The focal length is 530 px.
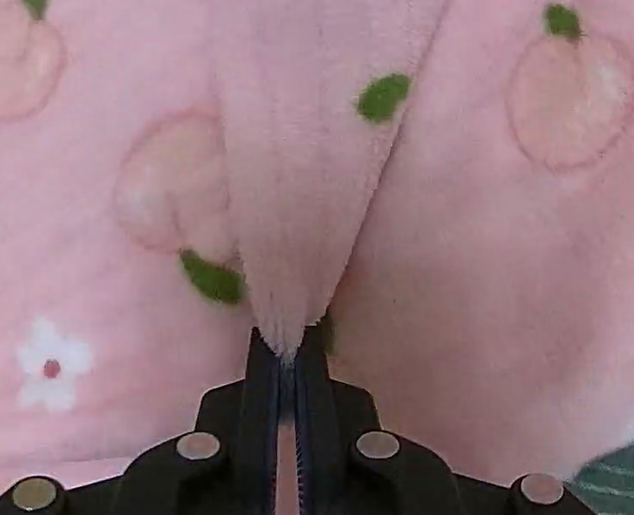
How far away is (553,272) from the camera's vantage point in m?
0.128

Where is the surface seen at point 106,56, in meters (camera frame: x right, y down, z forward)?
(-0.061, -0.057, 0.135)

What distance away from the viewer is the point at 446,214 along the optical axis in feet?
0.429

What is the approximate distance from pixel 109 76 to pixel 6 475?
5.41 inches

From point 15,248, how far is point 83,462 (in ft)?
0.229

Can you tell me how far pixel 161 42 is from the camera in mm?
133

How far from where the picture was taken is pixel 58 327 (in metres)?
0.145

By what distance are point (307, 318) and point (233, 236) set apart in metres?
0.029

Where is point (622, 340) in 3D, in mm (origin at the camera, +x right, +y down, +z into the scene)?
(83, 25, 126)

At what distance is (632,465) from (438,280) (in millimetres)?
91

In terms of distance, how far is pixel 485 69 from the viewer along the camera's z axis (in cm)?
12.4

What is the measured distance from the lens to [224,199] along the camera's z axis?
0.440ft

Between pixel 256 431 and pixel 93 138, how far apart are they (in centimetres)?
9.7

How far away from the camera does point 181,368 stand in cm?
13.9

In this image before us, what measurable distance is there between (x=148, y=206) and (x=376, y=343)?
71 mm

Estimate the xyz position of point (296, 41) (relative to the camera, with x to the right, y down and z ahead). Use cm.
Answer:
(-0.4, -5.2, 11.9)

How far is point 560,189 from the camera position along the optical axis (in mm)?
126

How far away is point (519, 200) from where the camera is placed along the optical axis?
0.418 feet
